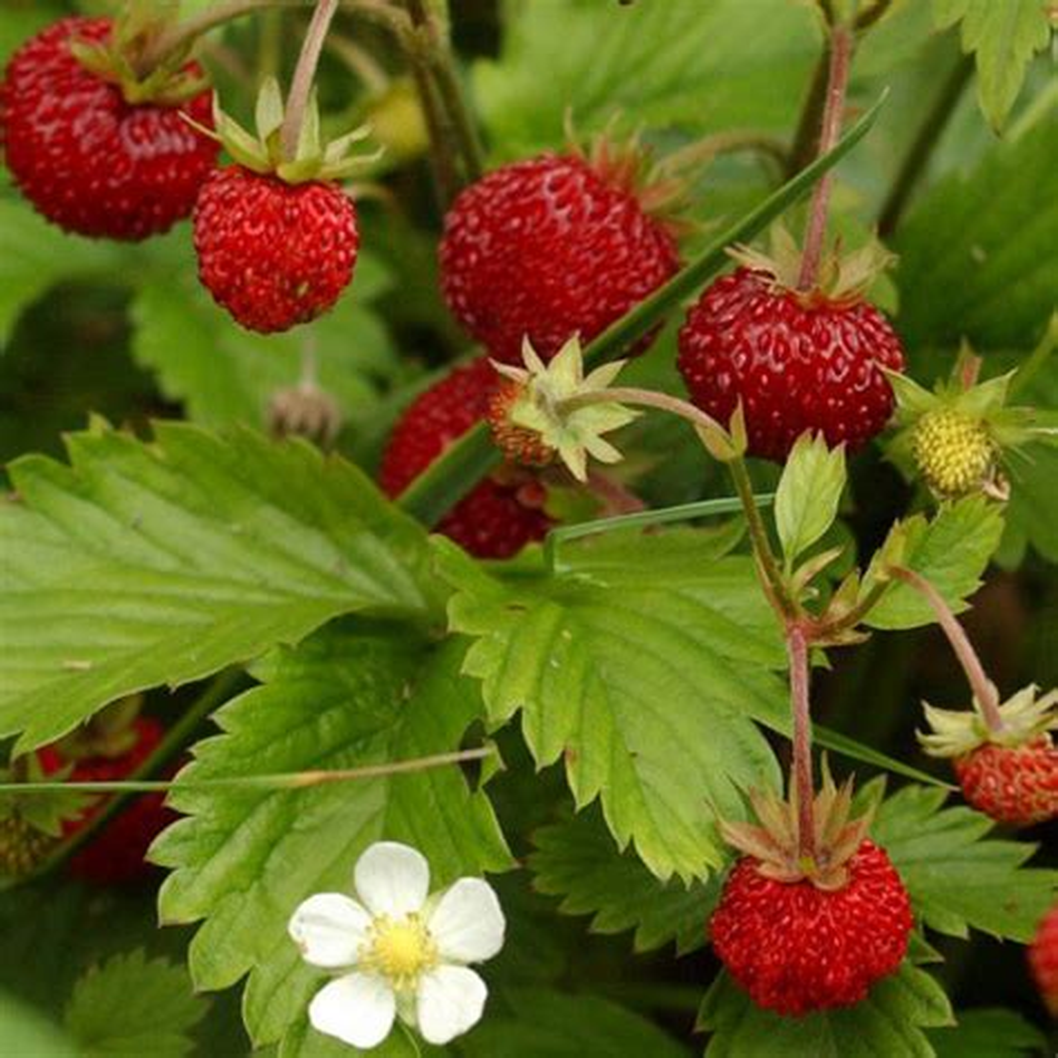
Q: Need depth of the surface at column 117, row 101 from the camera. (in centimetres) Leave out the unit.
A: 22.8
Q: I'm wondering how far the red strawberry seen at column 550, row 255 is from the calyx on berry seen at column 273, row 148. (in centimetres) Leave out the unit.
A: 2.7
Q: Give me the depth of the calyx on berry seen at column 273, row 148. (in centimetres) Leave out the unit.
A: 20.5
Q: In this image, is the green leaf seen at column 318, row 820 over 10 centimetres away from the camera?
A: yes
